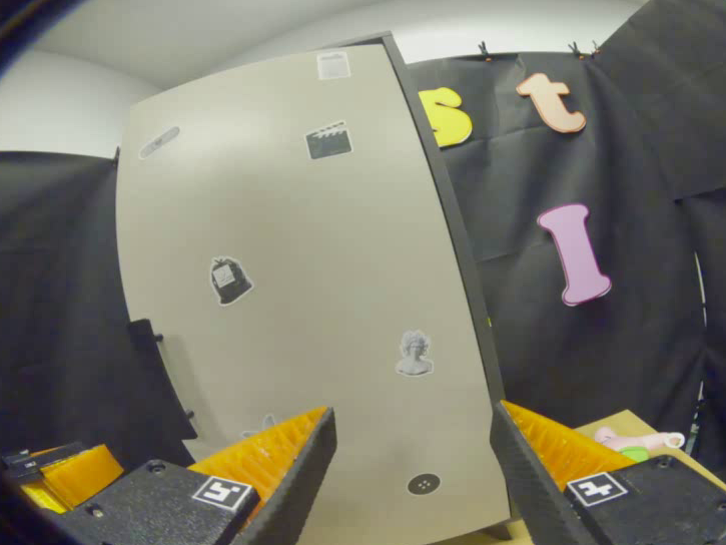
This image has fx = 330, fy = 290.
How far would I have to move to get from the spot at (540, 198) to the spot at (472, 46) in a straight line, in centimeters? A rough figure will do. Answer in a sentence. The estimated distance from the spot at (472, 46) to the spot at (540, 198) is 73 cm.
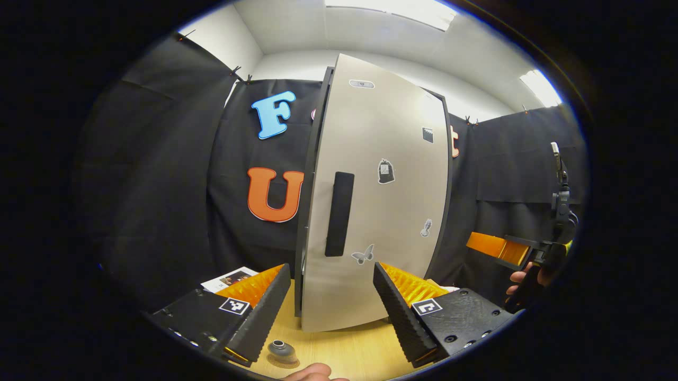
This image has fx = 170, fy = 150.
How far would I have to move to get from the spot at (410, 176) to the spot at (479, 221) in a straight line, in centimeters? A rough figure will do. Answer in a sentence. The estimated distance from the spot at (479, 221) to the spot at (410, 176) is 103 cm.
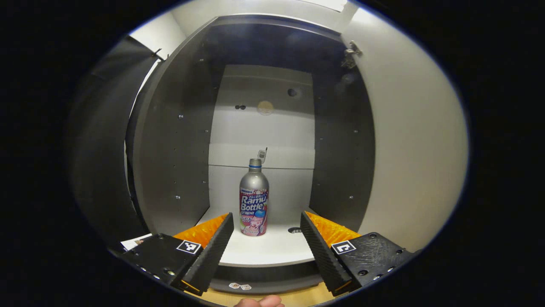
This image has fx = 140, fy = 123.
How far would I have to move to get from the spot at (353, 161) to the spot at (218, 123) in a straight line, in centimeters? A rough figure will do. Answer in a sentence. The estimated distance from the spot at (218, 123) to the spot at (353, 161) is 38 cm.
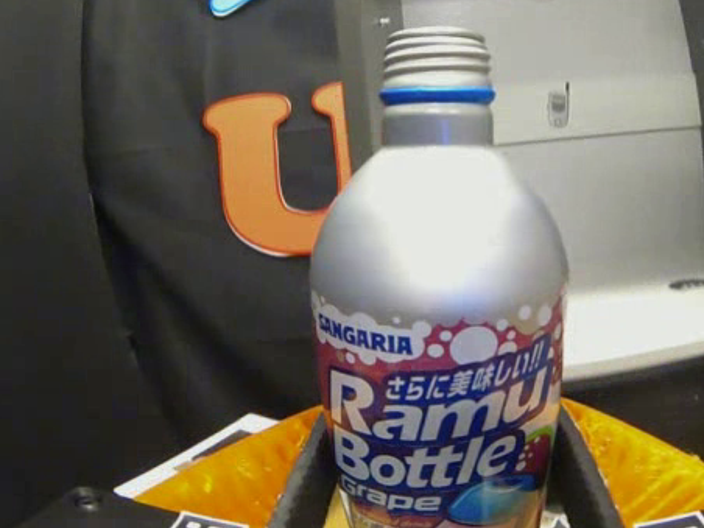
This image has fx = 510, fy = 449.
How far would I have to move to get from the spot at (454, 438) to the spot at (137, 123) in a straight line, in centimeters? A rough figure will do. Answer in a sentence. The estimated distance from the spot at (137, 123) to the spot at (454, 438) is 85 cm.
